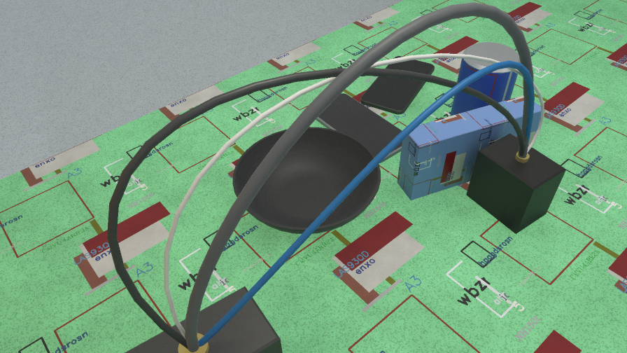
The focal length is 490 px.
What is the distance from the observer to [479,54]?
2.083 ft

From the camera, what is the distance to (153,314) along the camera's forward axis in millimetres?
340

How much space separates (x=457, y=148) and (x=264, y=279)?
0.306m

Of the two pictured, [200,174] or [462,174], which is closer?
[200,174]

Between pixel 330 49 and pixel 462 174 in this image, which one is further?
pixel 330 49

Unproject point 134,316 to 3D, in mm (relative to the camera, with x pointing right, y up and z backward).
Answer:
(-183, -143, -495)

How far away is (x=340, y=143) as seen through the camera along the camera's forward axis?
63.2 cm

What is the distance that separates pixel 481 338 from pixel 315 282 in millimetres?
173

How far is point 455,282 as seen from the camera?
514 mm

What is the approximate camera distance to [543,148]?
0.663m

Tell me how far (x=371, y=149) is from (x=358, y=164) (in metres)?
0.054

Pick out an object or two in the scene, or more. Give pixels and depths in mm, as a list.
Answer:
- box [455, 146]: 563 mm
- phone [360, 124]: 700 mm
- bowl [309, 181]: 625 mm

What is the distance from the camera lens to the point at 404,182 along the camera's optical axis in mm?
603

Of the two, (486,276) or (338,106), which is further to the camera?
(338,106)

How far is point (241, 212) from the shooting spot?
301mm

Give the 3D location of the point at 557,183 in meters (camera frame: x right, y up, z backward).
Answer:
(0.269, -0.007, -0.535)

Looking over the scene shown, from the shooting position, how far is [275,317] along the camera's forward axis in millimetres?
490

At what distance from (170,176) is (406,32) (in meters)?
0.433
